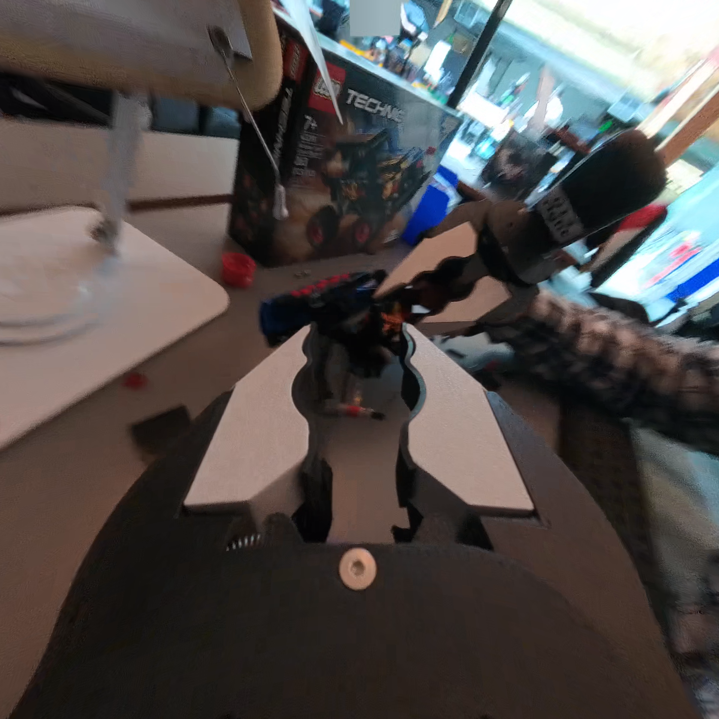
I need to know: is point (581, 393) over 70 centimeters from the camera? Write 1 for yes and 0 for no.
0

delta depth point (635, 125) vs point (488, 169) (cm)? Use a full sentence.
The distance from the camera to point (635, 125) exceeds that to point (488, 169) by 193.1 centimeters.

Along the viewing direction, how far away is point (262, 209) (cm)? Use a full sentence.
In camera coordinates, point (262, 209) has a depth of 30.3 centimeters.

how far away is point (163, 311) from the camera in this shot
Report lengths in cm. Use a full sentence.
Point (163, 311) appears at a camera distance of 24.7 centimeters.

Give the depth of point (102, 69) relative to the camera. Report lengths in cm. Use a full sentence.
From the viewpoint of this photo, point (102, 69) is 13.2 centimeters away.

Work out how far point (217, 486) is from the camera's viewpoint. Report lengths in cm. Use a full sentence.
In camera coordinates, point (217, 486) has a depth of 6.6 centimeters.

